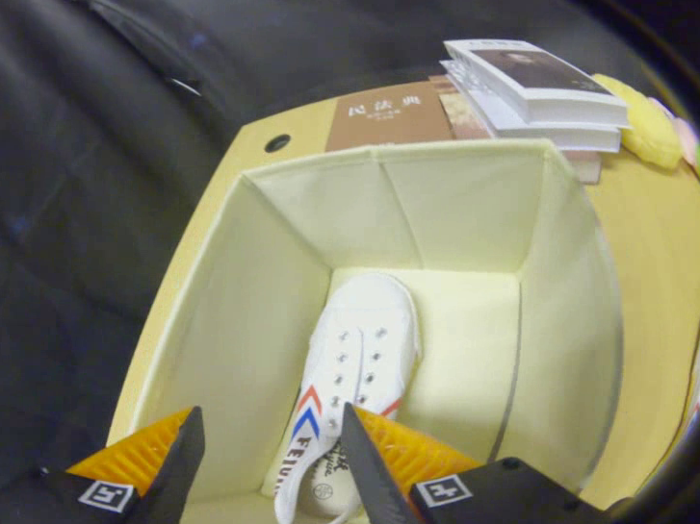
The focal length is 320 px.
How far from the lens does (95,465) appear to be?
0.186 ft

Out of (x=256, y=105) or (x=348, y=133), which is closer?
(x=348, y=133)

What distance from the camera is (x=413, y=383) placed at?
0.795ft

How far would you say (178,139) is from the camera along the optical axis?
0.653 metres

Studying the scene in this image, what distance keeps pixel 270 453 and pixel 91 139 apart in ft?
2.427

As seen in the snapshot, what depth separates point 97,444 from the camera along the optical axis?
409 mm

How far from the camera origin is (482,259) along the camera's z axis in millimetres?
245

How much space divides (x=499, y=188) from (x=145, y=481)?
8.99 inches

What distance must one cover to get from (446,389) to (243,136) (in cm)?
68.6

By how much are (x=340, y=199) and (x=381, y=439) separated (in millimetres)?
166

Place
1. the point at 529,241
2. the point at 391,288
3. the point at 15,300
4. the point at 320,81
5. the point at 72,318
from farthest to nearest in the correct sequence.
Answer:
1. the point at 320,81
2. the point at 72,318
3. the point at 15,300
4. the point at 391,288
5. the point at 529,241

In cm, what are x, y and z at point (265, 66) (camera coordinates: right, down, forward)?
(-16.7, -56.2, 61.8)

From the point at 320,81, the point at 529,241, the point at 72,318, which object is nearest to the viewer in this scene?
the point at 529,241

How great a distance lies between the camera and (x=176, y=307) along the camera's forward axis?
6.19 inches

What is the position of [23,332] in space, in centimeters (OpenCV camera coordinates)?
(-59.1, 13.3, 33.1)

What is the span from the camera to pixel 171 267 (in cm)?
47.4

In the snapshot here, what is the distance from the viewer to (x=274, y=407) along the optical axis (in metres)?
0.235

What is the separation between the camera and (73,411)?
15.21 inches

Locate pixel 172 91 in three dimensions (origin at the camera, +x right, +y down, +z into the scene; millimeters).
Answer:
(-412, -528, 608)

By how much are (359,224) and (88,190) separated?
0.599 m

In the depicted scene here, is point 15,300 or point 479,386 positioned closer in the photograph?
point 479,386

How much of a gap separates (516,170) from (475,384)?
0.586ft

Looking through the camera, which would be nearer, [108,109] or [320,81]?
[108,109]
